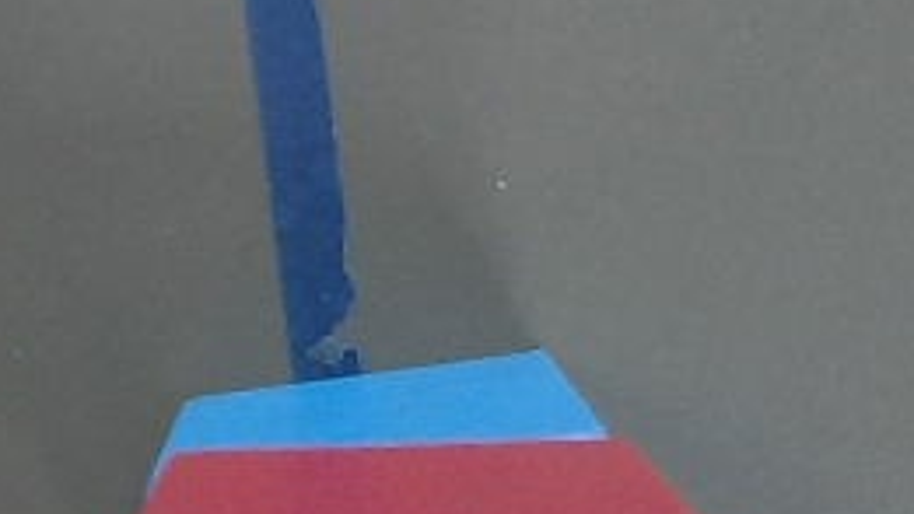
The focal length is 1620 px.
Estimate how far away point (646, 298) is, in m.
0.218
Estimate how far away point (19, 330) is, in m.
0.220
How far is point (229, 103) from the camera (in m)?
0.219
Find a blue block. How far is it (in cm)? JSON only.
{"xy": [513, 396], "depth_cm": 19.1}
